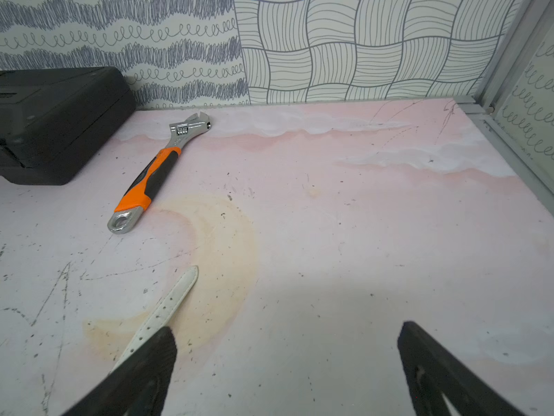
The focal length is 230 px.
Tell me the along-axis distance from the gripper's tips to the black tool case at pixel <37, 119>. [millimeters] 203 mm
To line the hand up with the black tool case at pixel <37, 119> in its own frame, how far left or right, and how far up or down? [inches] 10.8 in to the left; 2.0 in up
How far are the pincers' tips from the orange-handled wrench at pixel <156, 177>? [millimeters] 236 mm
